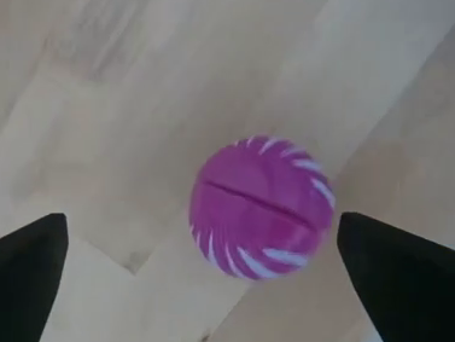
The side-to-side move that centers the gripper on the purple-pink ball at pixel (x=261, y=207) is 0.020m to the right.
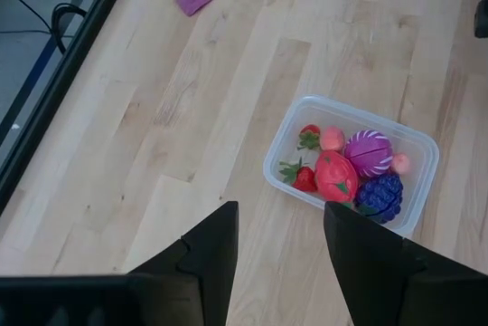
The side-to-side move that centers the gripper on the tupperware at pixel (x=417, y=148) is 0.174m to the right.
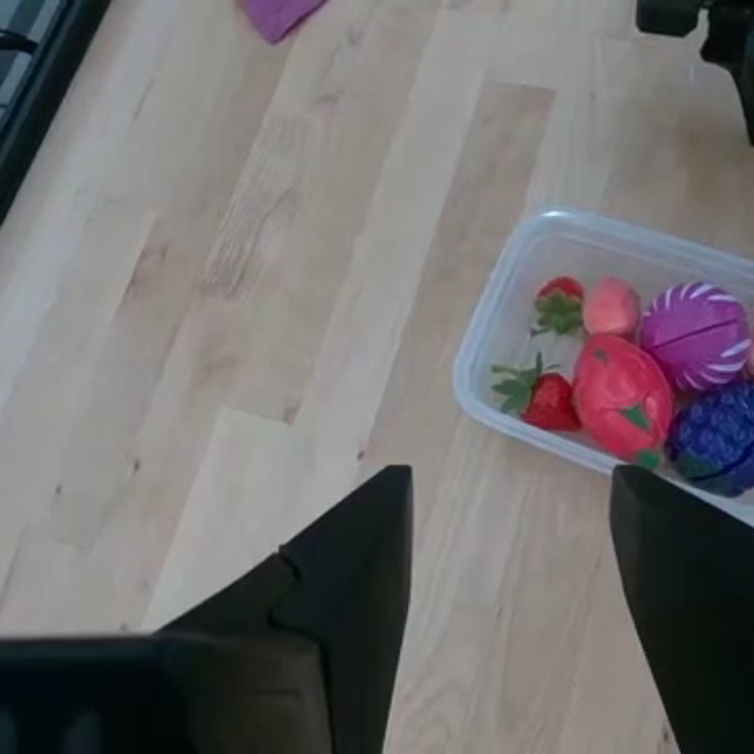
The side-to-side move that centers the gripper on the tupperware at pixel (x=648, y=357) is 0.083m to the right.
